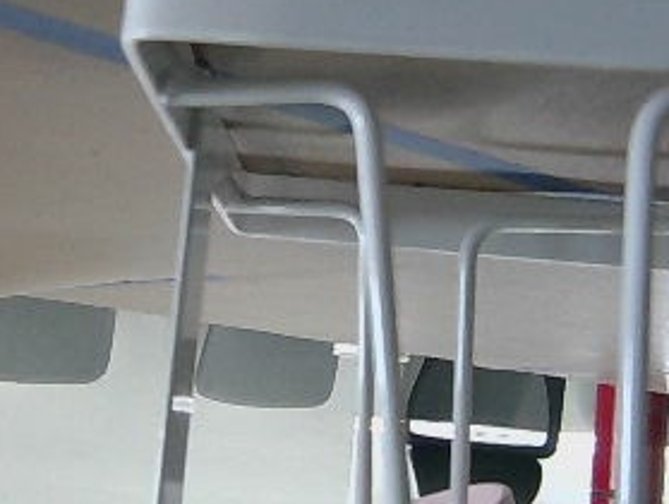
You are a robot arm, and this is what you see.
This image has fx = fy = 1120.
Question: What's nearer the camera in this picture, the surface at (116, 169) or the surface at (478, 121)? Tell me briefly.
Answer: Going with the surface at (478, 121).

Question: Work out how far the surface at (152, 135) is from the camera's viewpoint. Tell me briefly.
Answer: 22 cm or so.

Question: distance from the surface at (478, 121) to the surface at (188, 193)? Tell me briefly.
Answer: Roughly 5 cm.

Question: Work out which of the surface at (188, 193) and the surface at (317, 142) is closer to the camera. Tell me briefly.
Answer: The surface at (188, 193), by the look of it.

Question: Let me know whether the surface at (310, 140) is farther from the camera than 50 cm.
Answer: No

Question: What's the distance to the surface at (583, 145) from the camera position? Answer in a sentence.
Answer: It's 20 cm away.

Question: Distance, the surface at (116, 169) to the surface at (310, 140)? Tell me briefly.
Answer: 6 cm or so.

